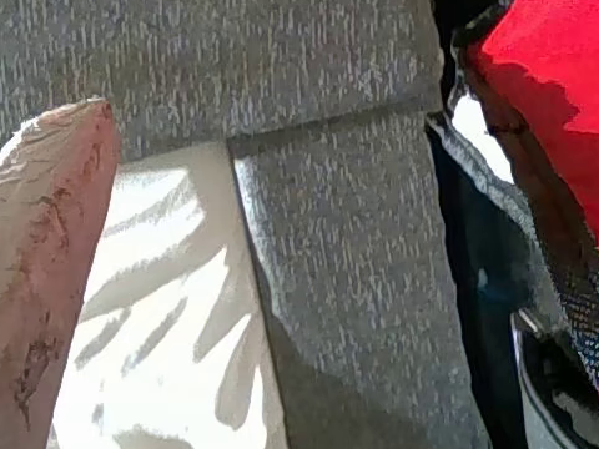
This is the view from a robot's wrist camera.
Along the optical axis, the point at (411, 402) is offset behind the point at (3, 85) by 4.7 inches.
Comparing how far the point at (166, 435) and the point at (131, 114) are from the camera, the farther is the point at (166, 435).
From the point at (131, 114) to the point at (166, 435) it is 13.8 inches.
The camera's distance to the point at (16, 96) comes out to 29.6 inches.
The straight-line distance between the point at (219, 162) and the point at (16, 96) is 7.7 inches.
